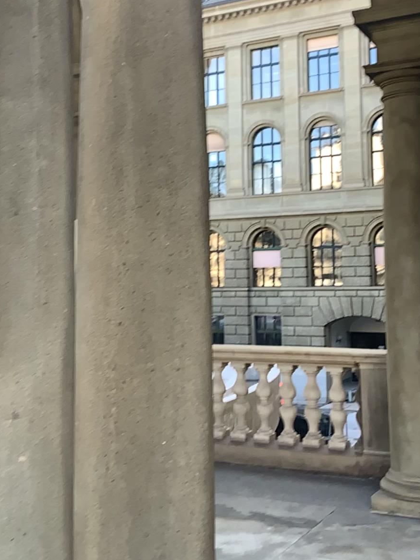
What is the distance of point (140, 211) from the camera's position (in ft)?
7.08

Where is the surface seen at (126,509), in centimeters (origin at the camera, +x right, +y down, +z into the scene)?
(-23, 62, 216)

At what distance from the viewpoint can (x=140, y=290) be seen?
2.16 metres

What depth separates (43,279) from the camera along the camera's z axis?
67.1 inches

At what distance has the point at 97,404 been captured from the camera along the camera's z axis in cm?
211

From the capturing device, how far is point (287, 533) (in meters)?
4.83

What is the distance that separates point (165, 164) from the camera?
2.20 m

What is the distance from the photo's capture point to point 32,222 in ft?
5.44

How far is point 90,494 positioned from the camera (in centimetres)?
205

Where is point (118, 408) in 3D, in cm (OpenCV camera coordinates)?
(-25, 35, 213)

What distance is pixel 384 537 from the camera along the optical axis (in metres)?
4.73

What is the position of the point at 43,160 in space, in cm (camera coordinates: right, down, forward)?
(-38, -27, 172)
